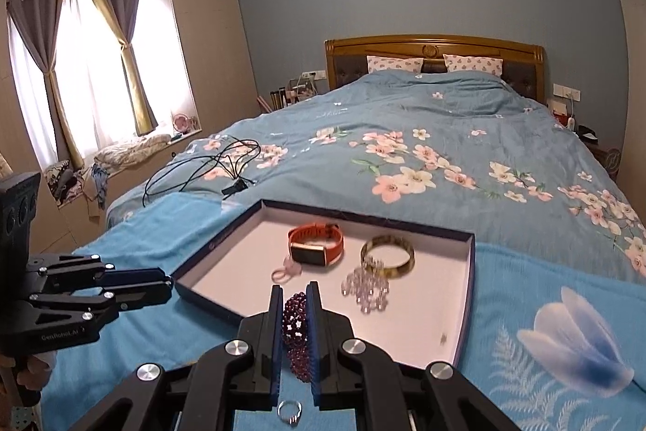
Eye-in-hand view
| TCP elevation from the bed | 0.120 m |
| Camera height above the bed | 0.221 m |
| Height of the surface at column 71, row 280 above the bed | 0.114 m |
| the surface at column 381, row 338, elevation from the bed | 0.000 m |
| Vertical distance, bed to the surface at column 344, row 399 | 0.143 m |
